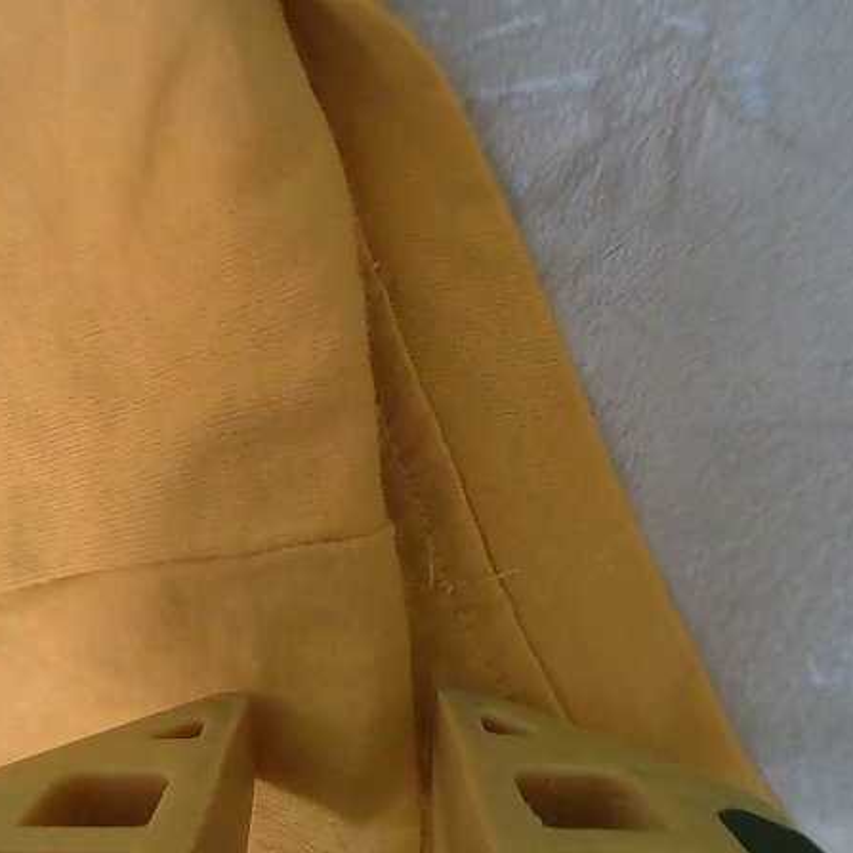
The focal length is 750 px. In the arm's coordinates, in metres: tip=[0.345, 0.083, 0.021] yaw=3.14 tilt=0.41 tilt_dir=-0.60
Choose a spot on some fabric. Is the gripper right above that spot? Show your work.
Fabric: at (155, 382)
Where the gripper would land: (344, 724)
Gap right in the picture ≈ -0.022 m
Gap up in the picture ≈ 0.043 m
Picture right, in the arm's axes = (cos(yaw), sin(yaw)) = (cos(3.14), sin(3.14)) = (-1.000, 0.002)
Picture up, in the arm's axes = (-sin(yaw), cos(yaw)) = (-0.002, -1.000)
Move = gap right * picture right + gap up * picture up = -0.022 * (-1.000, 0.002) + 0.043 * (-0.002, -1.000) = (0.022, -0.043) m
Goal = tip + move = (0.345, 0.083) + (0.022, -0.043) = (0.367, 0.040) m
Length of the move = sqrt(0.022^2 + (-0.043)^2) = 0.048 m
Lined up (within 0.02 m)? 0.048 >= 0.02, so no
